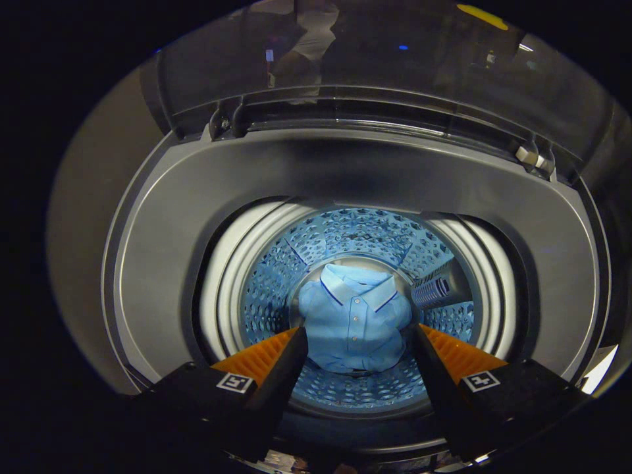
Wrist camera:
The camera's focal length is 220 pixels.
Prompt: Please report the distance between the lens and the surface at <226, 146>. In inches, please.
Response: 5 in

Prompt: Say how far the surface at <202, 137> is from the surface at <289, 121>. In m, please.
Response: 0.07 m

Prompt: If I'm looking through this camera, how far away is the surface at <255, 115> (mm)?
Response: 137 mm

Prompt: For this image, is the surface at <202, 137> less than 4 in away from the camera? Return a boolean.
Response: false

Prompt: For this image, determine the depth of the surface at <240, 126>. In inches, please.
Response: 5 in

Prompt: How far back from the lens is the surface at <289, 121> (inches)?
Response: 5 in

